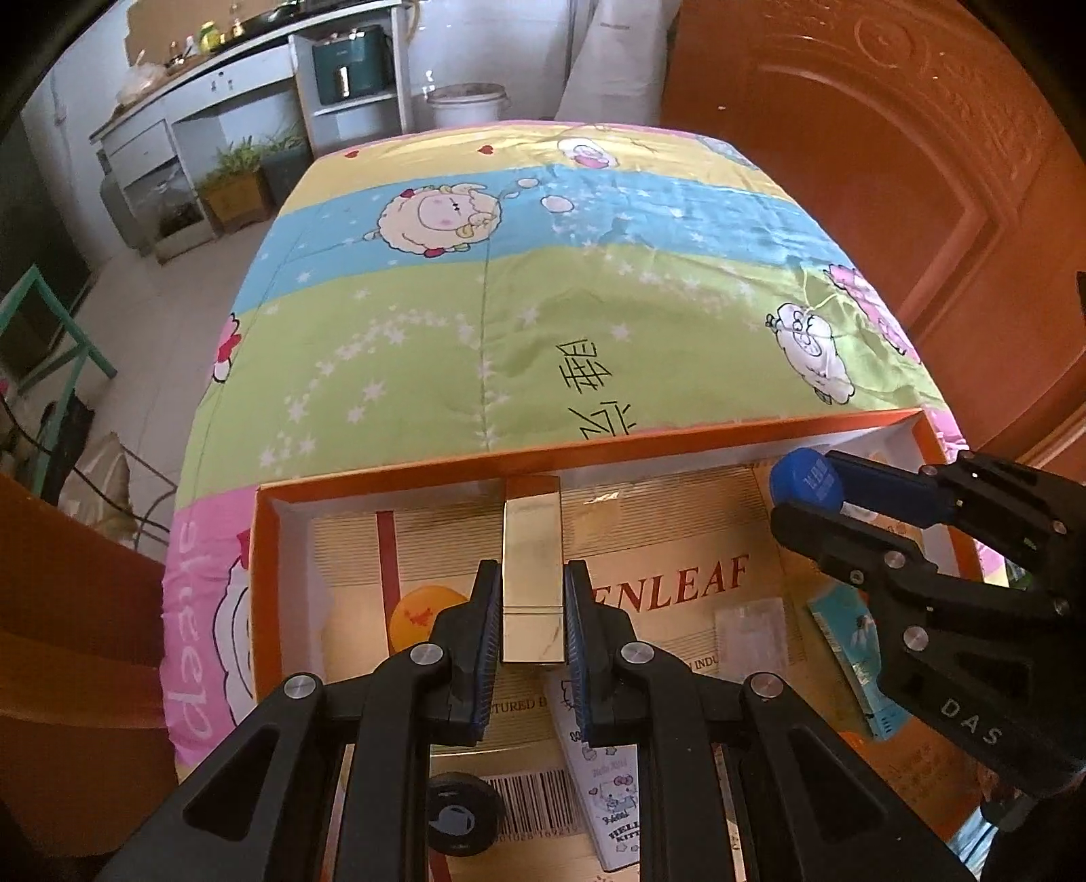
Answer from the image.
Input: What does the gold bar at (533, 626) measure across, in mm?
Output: 17 mm.
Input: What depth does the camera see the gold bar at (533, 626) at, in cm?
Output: 11.1 cm.
